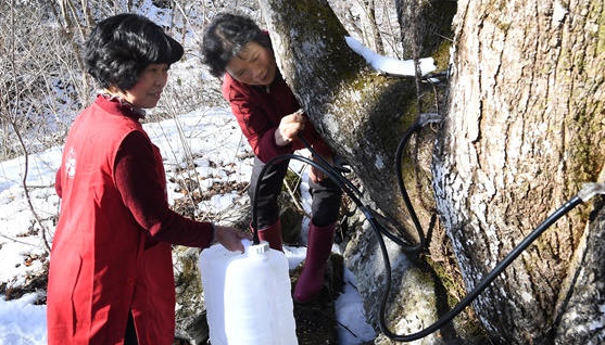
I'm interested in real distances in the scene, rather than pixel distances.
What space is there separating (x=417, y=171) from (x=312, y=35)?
76cm

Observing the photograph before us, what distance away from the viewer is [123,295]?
1952 mm

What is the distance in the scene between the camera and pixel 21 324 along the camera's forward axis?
3.26 meters

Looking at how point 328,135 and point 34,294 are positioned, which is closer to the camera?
point 328,135

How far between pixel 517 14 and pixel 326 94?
0.96 meters

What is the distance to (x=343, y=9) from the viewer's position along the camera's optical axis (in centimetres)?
627

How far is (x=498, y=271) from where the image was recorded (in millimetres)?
1526

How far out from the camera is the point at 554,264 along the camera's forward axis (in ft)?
5.23

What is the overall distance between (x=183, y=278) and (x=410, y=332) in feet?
5.45

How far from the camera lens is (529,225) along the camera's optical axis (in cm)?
160

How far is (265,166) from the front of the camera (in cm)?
218

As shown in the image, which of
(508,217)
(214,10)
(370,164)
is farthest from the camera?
(214,10)

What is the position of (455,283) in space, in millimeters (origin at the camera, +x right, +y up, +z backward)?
(677, -492, -2273)

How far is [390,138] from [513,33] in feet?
2.57

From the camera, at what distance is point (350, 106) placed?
221 centimetres

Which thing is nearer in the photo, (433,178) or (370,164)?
(433,178)

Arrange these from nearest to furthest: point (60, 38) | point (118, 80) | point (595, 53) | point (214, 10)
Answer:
point (595, 53)
point (118, 80)
point (214, 10)
point (60, 38)

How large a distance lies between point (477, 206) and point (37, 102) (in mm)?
5823

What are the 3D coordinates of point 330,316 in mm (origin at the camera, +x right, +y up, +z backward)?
(179, -910, -3260)

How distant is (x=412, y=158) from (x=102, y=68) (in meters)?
1.27

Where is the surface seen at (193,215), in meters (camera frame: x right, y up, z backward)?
(-0.89, -0.35, -4.21)

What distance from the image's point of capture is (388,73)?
2195 mm

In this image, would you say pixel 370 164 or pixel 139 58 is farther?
pixel 370 164
